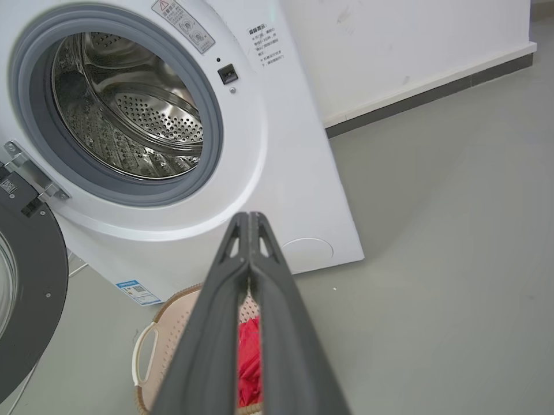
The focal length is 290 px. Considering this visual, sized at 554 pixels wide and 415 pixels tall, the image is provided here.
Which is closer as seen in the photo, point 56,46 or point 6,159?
point 56,46

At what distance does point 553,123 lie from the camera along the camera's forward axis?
2.475ft

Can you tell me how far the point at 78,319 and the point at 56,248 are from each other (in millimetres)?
572

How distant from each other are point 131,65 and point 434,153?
2.824ft

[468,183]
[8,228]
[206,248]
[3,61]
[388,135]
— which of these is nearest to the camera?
[3,61]

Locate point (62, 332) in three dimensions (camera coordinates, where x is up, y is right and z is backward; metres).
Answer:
(-0.426, -0.724, -0.871)

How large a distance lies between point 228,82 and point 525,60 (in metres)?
1.050

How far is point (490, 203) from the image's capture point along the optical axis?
26.21 inches

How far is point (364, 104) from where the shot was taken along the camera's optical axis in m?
1.019

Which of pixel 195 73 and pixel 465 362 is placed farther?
pixel 465 362

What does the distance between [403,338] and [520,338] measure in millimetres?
169

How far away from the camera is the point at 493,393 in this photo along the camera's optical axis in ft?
1.431

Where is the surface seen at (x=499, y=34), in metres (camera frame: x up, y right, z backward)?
(0.520, 0.664, -0.893)

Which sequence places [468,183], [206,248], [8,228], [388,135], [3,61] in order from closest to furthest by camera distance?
[3,61] < [8,228] < [206,248] < [468,183] < [388,135]

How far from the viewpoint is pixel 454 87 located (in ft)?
3.256

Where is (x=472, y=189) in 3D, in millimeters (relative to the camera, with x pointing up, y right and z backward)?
(42, 452, -709)

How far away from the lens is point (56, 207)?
20.99 inches

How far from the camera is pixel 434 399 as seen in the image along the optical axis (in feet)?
1.493

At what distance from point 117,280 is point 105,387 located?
0.881 feet

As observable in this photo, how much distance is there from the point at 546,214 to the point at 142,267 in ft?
2.823

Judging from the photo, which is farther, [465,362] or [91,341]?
[91,341]

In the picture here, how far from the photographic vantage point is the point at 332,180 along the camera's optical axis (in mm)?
491

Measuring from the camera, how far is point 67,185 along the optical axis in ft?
1.673
